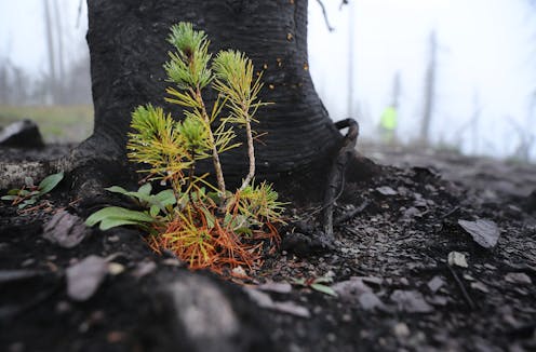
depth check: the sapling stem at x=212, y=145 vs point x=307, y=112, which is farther Point x=307, y=112
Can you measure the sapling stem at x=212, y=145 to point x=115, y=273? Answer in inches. 5.9 in
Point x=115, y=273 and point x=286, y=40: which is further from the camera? Point x=286, y=40
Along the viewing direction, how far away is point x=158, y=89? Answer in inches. 18.0 in
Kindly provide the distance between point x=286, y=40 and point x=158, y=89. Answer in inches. 7.2 in
